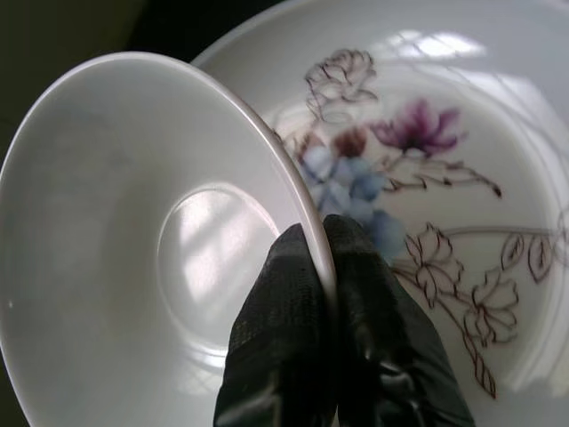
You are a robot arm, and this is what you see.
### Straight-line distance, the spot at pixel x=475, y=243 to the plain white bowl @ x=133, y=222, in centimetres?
~12.4 cm

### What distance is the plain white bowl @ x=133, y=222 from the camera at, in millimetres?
~143 mm

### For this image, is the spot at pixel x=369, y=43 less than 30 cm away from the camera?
yes

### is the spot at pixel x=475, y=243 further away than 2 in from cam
yes

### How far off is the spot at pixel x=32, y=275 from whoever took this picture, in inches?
~5.3 in

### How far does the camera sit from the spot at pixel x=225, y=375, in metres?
~0.060 m

